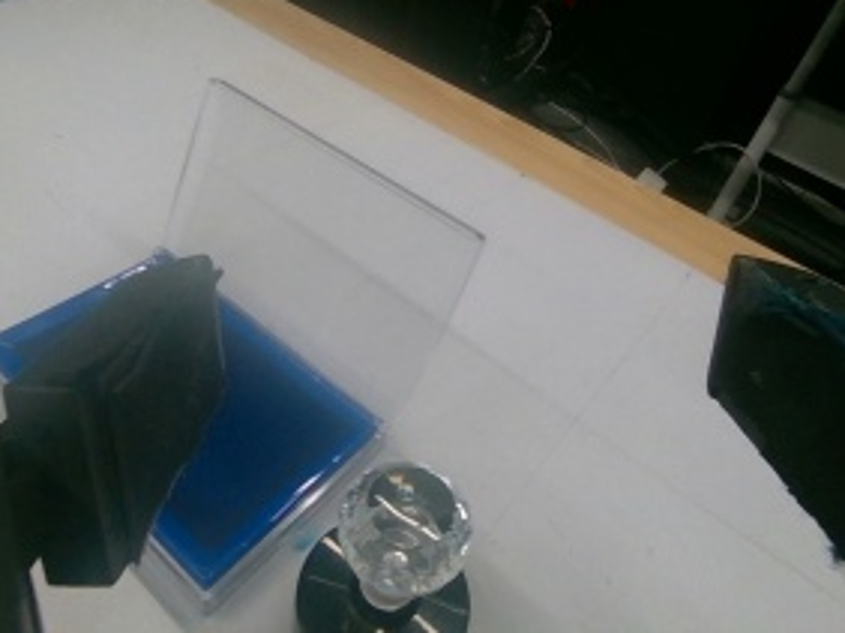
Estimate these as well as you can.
the faceted crystal knob seen at (406,529) est. width (cm) = 3
